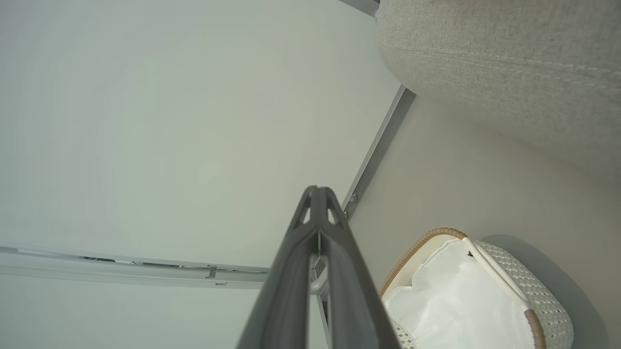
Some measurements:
Out of the spot at column 72, row 19 and the spot at column 568, row 214, closest to the camera is the spot at column 568, row 214.
Measured from the camera, the spot at column 328, row 96 is 28.3 in away.
The spot at column 168, row 72 is at a depth of 23.7 in.
The direct distance between the spot at column 72, row 19 and the spot at column 168, row 72 works out to 8.4 in.
